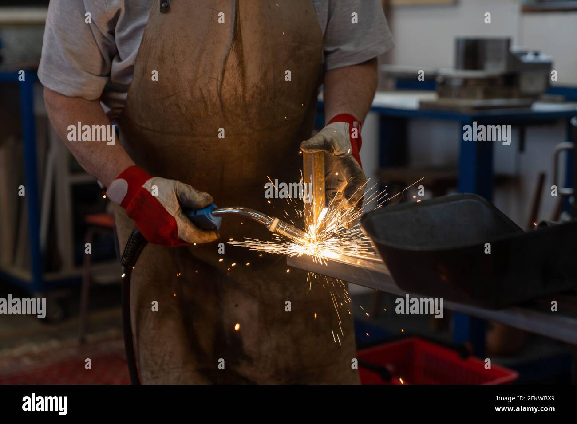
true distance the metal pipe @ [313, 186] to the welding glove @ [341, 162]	0.09 m.
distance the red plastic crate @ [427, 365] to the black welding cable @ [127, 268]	1.53 m.
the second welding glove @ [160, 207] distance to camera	2.52 m.
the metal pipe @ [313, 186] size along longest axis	0.16 m.
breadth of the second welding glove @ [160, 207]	0.14 m.
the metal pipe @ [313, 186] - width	0.04 m.
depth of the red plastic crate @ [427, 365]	3.93 m.
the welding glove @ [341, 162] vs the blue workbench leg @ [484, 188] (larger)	The blue workbench leg.
